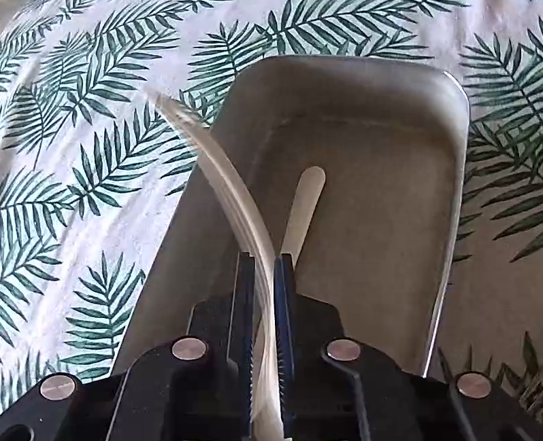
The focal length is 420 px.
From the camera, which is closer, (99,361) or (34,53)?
(99,361)

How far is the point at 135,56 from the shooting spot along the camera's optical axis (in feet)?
1.10

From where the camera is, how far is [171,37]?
1.101 ft

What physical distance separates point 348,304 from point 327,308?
10.7 cm

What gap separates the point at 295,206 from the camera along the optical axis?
0.758 feet

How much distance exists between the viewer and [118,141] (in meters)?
0.30

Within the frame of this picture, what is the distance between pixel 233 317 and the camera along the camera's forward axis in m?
0.10

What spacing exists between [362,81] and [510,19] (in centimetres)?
15.2

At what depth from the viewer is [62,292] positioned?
25.5 cm

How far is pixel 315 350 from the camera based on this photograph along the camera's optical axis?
87 mm

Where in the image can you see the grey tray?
(454,141)

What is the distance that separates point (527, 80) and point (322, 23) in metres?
0.16

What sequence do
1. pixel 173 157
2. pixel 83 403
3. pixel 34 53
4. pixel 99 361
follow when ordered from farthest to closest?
pixel 34 53
pixel 173 157
pixel 99 361
pixel 83 403

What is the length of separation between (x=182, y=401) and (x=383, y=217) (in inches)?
6.50

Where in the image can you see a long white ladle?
(226,182)

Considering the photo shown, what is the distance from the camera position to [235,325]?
0.302ft

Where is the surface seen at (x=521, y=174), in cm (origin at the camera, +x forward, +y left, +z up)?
(20.3, -14.0, 2.2)

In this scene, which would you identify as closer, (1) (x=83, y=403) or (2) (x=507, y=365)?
(1) (x=83, y=403)

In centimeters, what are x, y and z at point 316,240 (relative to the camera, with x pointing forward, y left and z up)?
(22.2, -2.4, -1.1)
